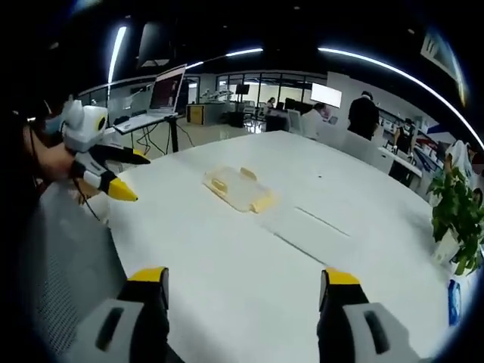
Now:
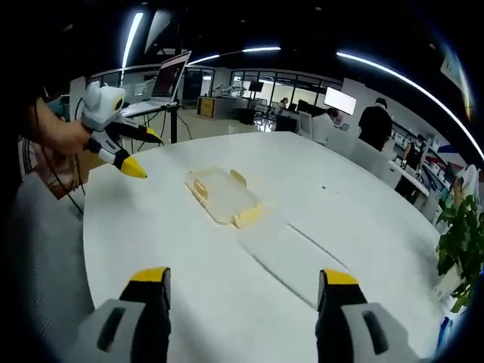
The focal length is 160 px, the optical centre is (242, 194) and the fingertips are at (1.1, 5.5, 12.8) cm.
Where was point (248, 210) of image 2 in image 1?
[262, 198]
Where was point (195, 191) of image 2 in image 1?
[214, 188]
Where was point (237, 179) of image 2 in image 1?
[248, 175]
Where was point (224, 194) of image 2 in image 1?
[240, 188]
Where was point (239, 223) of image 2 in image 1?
[257, 209]
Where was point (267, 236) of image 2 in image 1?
[282, 217]
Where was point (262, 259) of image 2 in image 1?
[283, 235]
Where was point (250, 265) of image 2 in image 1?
[272, 240]
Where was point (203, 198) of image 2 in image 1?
[222, 192]
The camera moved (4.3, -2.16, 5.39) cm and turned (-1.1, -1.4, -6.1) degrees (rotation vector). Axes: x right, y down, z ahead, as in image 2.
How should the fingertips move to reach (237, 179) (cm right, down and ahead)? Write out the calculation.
Same point in image 1: (248, 175)
Lens distortion: small
With the camera's turn undone = (248, 175) rotated by (1.1, 1.4, 6.1) degrees = (254, 173)
Parallax in x = 254 - 237 = 17 px
Pixels from centre = 254 - 242 = 12 px
Depth = (focal length · move right - pixels from centre · move ahead) / parallax = (160 · 4.3 - 12 · 5.39) / 17 = (688 - 64.68) / 17 = 623.32 / 17 = 36.7 cm
Right of the camera = (x - centre x) · depth / focal length = (237 - 242) · 36.7 / 160 = -1.1 cm
Down from the camera = (y - centre y) · depth / focal length = (179 - 194) · 36.7 / 160 = -3.4 cm
From the fingertips = (right, down, depth) - fingertips = (-1.1, -3.4, 36.7) - (1.1, 5.5, 12.8) = (-2.2, -8.9, 23.9) cm
Between the fingers? no
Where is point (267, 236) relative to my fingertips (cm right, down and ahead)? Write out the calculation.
Same point in image 1: (282, 217)
Lens distortion: small
With the camera's turn undone = (282, 217) rotated by (1.1, 1.4, 6.1) degrees = (284, 218)
Parallax in y = 218 - 236 = -18 px
Pixels from centre = 218 - 194 = 24 px
Depth = (focal length · move down - pixels from centre · move ahead) / parallax = (160 · (-2.16) - 24 · 5.39) / (-18) = (-345.6 - 129.36) / (-18) = -474.96 / (-18) = 26.4 cm
Right of the camera ≈ 4.2 cm
Down from the camera ≈ 7.1 cm
From the fingertips = (right, down, depth) - fingertips = (4.2, 7.1, 26.4) - (1.1, 5.5, 12.8) = (3.1, 1.6, 13.6) cm
Between the fingers? no
